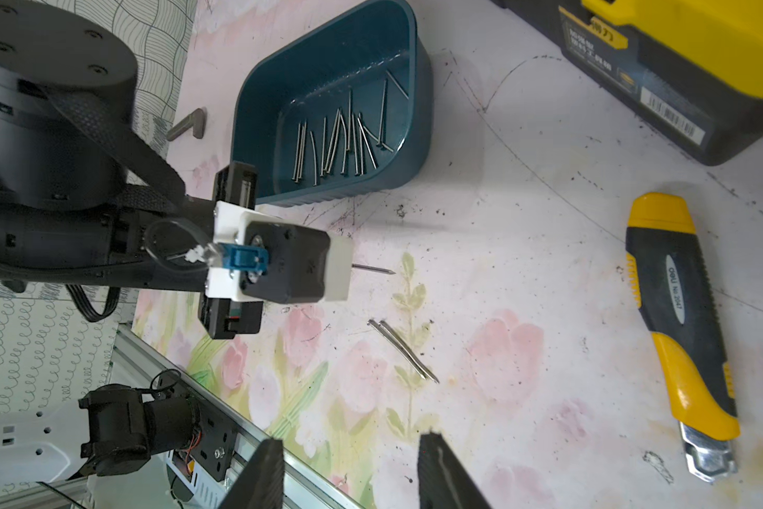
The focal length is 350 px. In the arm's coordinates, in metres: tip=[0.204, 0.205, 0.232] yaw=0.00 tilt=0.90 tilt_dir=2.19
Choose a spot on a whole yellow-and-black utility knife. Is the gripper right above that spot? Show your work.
Whole yellow-and-black utility knife: pixel (668, 275)
Spot straight below the gripper: (519, 384)
Gap right in the picture ≈ 0.093 m
Gap up in the picture ≈ 0.066 m
Picture right, in the arm's axes = (cos(yaw), sin(yaw)) = (cos(0.00), sin(0.00)) = (1.000, 0.000)
Picture up, in the arm's axes = (-sin(yaw), cos(yaw)) = (0.000, 1.000)
Move = gap right × picture right + gap up × picture up = 0.093 × (1.000, 0.000) + 0.066 × (0.000, 1.000) = (0.093, 0.066) m
Target = tip + move = (0.204, 0.205) + (0.093, 0.066) = (0.297, 0.271) m
Length of the move = √(0.093² + 0.066²) = 0.114 m
Lined up (within 0.02 m)? 0.114 ≥ 0.02, so no
